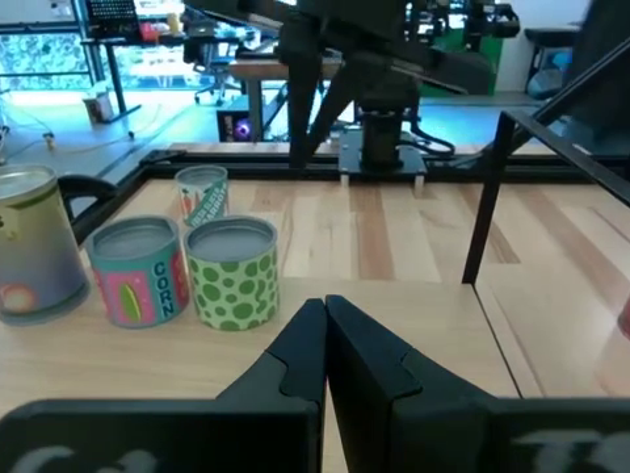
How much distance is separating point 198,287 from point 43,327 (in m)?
0.121

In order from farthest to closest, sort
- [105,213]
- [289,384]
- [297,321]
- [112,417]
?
[105,213] > [297,321] > [289,384] > [112,417]

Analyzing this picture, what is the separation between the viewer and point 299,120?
27.1cm

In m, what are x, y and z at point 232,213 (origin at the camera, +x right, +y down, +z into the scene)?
(-0.109, -0.030, 0.553)

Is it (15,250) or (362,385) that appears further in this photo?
(15,250)

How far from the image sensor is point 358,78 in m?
0.258

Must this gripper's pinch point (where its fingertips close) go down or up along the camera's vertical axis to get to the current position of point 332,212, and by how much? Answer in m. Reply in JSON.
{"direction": "up", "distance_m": 0.052}

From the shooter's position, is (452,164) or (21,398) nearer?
(21,398)

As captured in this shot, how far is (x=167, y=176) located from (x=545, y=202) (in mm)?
543

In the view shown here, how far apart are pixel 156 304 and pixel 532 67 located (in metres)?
4.642

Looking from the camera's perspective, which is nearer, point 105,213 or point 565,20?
point 105,213

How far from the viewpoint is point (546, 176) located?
64.4 cm

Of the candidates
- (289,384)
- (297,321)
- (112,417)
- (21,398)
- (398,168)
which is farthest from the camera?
(398,168)

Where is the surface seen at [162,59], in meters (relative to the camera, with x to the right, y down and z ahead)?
(-1.426, -1.641, 3.855)

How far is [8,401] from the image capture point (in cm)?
23.5

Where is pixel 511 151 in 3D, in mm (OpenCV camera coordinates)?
(131, -57, 295)

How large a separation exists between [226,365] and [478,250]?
203 millimetres

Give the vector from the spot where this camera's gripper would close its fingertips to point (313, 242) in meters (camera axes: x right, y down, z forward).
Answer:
(-0.005, -0.014, 0.381)

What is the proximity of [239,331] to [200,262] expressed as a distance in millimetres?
59

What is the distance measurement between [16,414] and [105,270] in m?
0.263

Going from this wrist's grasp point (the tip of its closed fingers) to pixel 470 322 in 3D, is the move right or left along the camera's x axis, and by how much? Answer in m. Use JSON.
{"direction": "right", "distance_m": 0.106}

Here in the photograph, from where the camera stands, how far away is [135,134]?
3.407 metres

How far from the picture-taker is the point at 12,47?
3.546 meters

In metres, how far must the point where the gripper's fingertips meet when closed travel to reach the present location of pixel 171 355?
0.197

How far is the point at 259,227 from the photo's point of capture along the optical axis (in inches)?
12.25

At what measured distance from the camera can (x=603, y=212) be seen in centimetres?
56.3

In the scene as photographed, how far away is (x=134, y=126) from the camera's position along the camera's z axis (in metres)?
3.595
